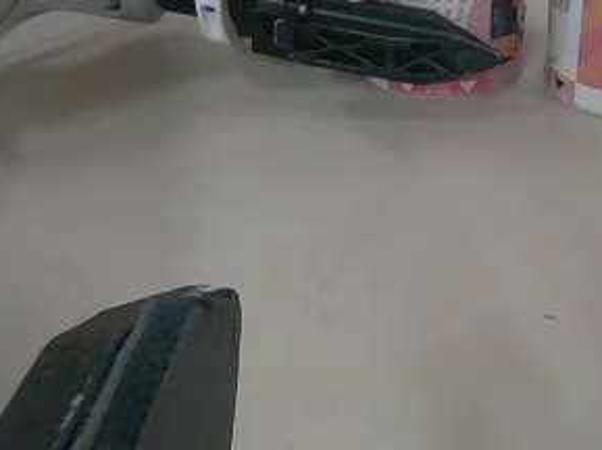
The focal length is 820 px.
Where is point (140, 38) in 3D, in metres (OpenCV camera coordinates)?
(-0.070, -0.083, 0.378)

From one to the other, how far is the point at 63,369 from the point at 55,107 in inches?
10.98

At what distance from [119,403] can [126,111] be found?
269 mm

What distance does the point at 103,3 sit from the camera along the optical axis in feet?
1.107

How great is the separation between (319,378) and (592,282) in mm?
80

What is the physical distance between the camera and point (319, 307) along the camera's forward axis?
22.4 cm

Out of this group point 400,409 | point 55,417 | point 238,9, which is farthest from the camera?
point 238,9

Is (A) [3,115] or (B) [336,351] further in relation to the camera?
(A) [3,115]

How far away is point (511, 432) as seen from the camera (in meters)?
0.182

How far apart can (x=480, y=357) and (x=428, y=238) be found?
5.0cm

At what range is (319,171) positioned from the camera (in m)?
0.278

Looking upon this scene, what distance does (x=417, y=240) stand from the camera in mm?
241

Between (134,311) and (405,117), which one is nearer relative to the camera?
(134,311)

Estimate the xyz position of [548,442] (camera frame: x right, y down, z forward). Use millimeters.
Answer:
(56, 49, 178)

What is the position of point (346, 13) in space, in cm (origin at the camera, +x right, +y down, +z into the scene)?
(1.7, -7.5, 29.2)

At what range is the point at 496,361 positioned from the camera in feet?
0.655

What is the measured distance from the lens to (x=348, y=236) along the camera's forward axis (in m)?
0.247

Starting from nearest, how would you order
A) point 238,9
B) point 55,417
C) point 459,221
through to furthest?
point 55,417
point 459,221
point 238,9

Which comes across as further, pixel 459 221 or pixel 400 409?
pixel 459 221

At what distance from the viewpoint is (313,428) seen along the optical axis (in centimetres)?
19.1

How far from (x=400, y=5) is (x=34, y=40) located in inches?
7.11

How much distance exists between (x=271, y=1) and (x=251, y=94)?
0.042 m

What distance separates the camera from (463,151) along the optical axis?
0.277 metres
